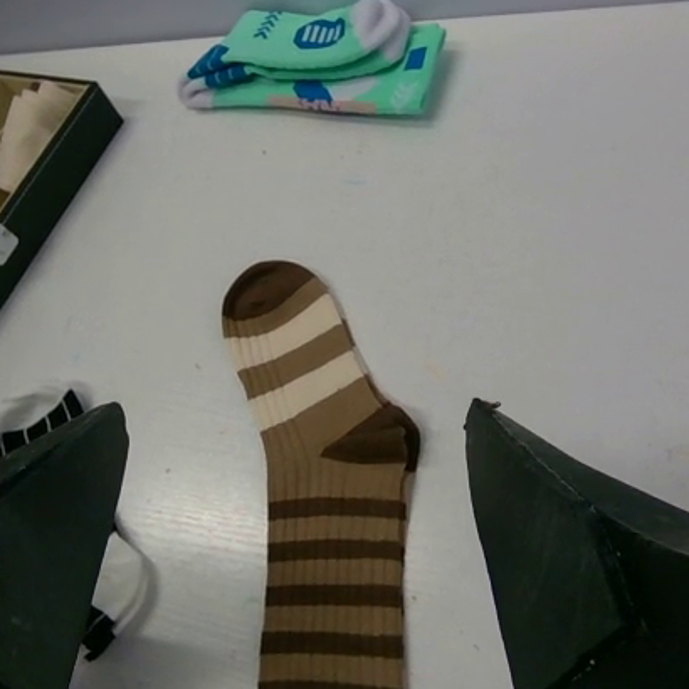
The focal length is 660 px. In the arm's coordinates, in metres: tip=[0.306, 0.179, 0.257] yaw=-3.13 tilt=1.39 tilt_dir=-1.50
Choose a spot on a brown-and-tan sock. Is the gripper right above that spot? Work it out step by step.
Brown-and-tan sock: at (341, 447)
Going straight down, the gripper lands at: (442, 587)
Offset right in the picture ~ -0.052 m
Offset up in the picture ~ 0.081 m
Picture right, in the arm's axes = (cos(yaw), sin(yaw)) = (cos(-3.13), sin(-3.13)) = (-1.000, -0.012)
Picture up, in the arm's axes = (-sin(yaw), cos(yaw)) = (0.012, -1.000)
Move = offset right * picture right + offset up * picture up = -0.052 * (-1.000, -0.012) + 0.081 * (0.012, -1.000) = (0.053, -0.080) m
Target = tip + move = (0.306, 0.179) + (0.053, -0.080) = (0.359, 0.099) m
Length of the move = sqrt(0.053**2 + (-0.080)**2) = 0.096 m
Lined up (within 0.02 m)? 0.096 >= 0.02, so no
